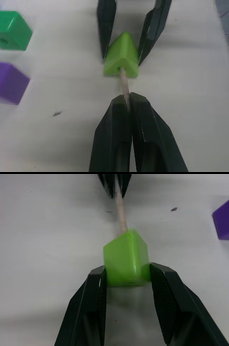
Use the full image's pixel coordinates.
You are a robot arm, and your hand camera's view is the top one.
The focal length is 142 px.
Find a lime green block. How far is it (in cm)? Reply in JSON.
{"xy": [122, 56], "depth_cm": 11.4}
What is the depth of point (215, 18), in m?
0.17
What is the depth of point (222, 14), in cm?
16.5
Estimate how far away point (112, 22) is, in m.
0.13
